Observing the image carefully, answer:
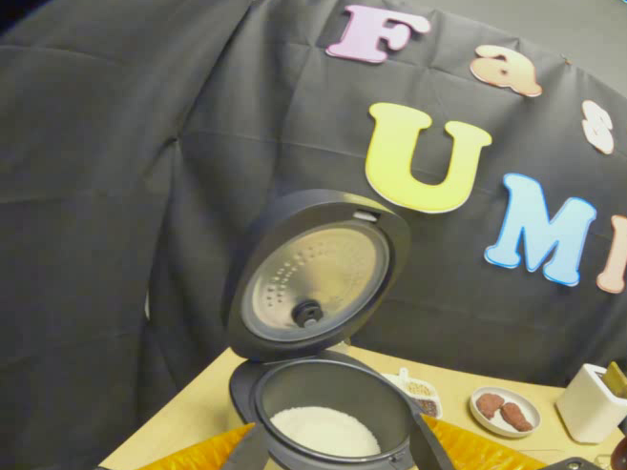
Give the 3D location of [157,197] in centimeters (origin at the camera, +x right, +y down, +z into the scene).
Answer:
(-44.5, -13.6, 79.5)

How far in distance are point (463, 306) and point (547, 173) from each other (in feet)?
1.790

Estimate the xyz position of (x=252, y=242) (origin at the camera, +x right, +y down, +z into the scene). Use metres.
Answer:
(-0.060, 0.007, 0.296)

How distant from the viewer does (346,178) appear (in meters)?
0.817

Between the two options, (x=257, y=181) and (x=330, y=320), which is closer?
(x=330, y=320)

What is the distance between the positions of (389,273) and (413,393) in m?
0.397

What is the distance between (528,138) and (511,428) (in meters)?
0.913

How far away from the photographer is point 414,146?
782 mm

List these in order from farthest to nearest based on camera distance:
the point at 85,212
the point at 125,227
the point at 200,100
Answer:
the point at 200,100 > the point at 125,227 > the point at 85,212

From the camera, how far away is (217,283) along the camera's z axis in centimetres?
87.3

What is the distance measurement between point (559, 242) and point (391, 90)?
0.726 meters

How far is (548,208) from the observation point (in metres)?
0.719

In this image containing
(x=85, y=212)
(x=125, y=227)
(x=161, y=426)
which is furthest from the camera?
(x=125, y=227)

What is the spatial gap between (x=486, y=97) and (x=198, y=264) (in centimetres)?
103.8

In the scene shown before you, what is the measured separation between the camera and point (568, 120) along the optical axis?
0.677m

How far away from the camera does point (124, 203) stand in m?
0.690

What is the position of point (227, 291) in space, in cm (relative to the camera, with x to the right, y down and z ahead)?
(-9.4, 6.7, 31.6)

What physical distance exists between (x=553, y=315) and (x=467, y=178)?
0.580 meters

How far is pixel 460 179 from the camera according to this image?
0.757m

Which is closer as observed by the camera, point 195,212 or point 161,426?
point 161,426

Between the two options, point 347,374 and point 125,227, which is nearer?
point 347,374

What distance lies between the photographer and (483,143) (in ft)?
2.427

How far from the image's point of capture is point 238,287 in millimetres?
308
